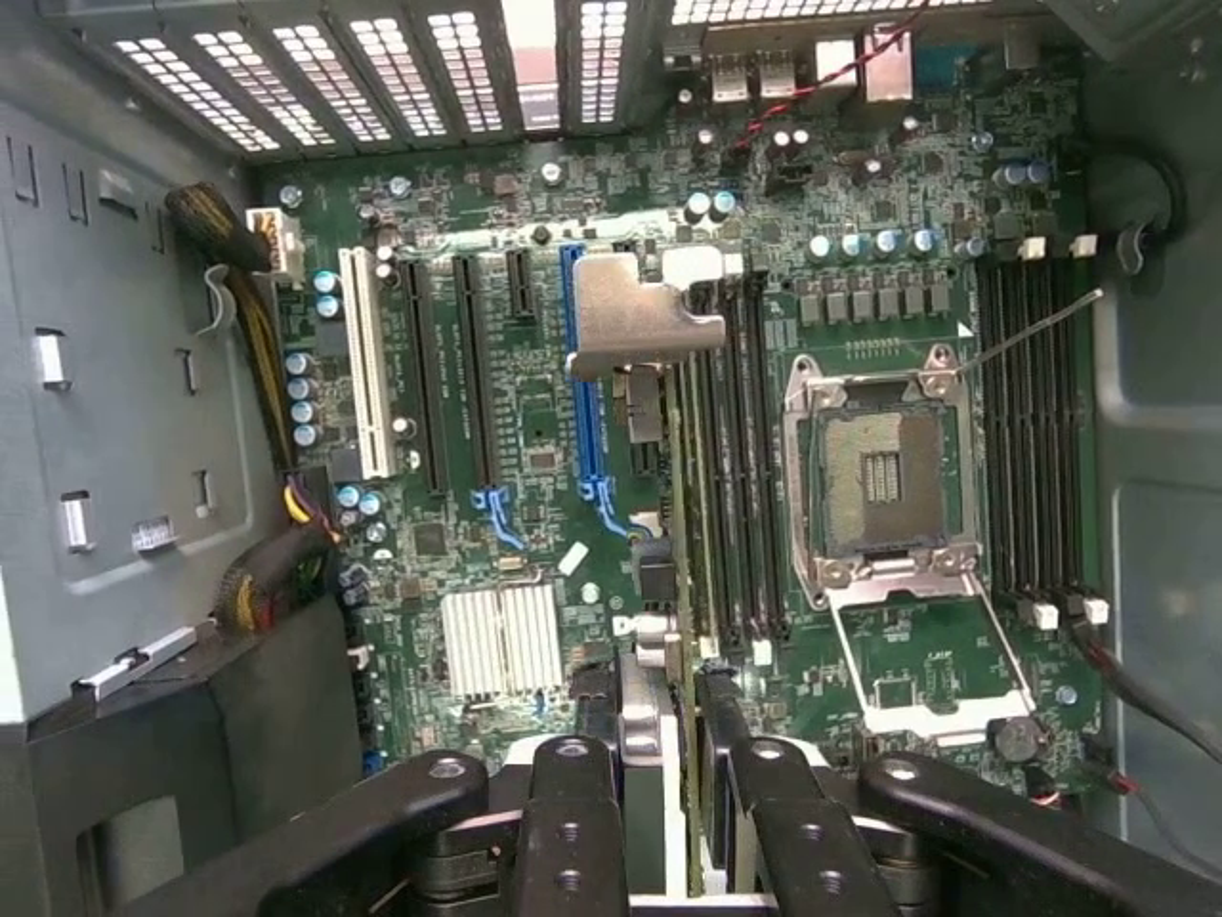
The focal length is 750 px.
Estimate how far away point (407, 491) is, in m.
0.30
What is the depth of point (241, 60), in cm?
20.6
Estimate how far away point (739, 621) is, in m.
0.30
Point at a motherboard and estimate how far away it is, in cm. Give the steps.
Location: (545, 514)
Edges: (334, 484), (1091, 414)
Size in pixels = √((1091 − 334)² + (484 − 414)²) = 760 px
True size ≈ 30.4 cm
Distance from the camera = focal length × true size / size in pixels = 750 × 30.4 / 760 = 30.0 cm
